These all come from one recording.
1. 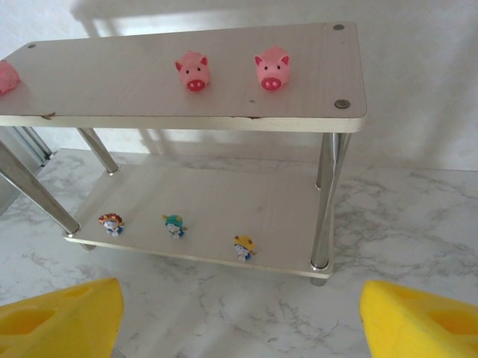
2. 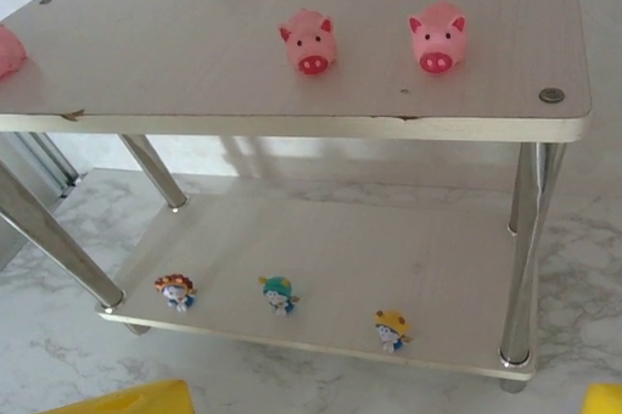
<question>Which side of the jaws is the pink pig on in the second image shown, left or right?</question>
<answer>left</answer>
